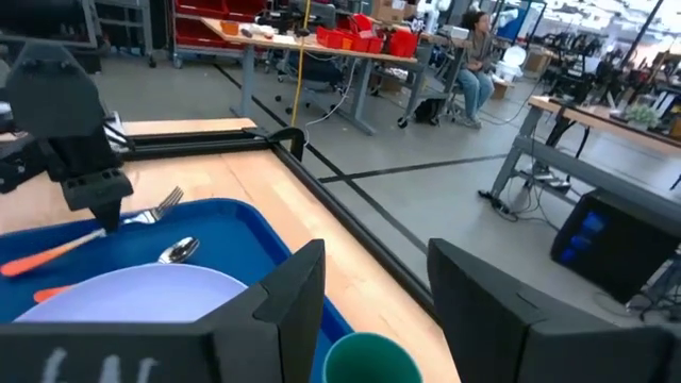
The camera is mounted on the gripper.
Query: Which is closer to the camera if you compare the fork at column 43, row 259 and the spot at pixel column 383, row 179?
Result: the fork at column 43, row 259
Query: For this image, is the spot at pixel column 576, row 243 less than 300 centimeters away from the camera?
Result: yes
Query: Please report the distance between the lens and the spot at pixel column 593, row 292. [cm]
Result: ~199 centimeters
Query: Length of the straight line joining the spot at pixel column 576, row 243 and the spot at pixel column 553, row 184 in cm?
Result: ~66 centimeters
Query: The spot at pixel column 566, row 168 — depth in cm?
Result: ~230 centimeters
